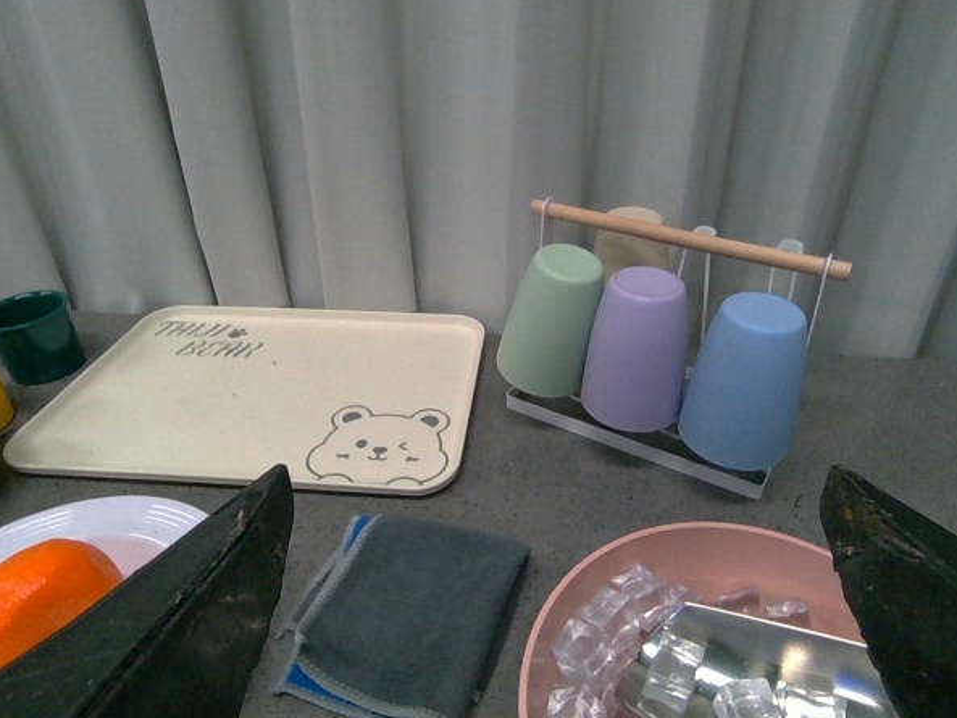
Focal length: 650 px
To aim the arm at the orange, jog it twenty-five centimetres left and twenty-two centimetres down.
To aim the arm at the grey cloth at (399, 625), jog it six centimetres left and twenty-seven centimetres down.
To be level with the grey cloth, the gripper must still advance seventeen centimetres.
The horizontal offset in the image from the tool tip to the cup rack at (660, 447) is thirteen centimetres right.
